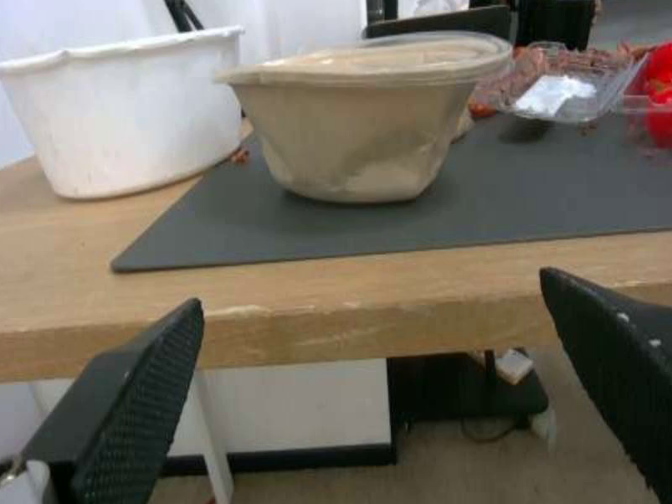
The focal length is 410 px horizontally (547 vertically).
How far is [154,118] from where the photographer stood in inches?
13.33

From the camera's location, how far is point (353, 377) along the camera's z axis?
1042 mm

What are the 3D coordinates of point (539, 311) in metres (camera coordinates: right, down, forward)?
(0.085, 0.019, 0.169)

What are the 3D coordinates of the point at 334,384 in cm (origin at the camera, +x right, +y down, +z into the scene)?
(-0.4, 25.8, 105.1)

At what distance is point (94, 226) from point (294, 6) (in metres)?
0.528

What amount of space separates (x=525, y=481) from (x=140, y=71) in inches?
41.83

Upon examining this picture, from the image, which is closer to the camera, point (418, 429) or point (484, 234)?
point (484, 234)

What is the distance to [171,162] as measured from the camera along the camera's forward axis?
36.0cm

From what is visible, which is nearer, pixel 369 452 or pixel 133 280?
pixel 133 280

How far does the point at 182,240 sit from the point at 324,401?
86.4 centimetres

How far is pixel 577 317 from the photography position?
0.103 metres

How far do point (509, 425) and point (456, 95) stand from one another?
1101 millimetres

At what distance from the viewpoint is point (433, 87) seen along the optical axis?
0.677 ft

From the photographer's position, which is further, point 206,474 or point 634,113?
point 206,474

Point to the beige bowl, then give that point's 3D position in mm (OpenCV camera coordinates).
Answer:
(368, 116), at (17, -54, 219)

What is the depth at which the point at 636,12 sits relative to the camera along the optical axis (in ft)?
7.779

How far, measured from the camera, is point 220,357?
18.8 centimetres

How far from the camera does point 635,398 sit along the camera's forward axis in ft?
0.270
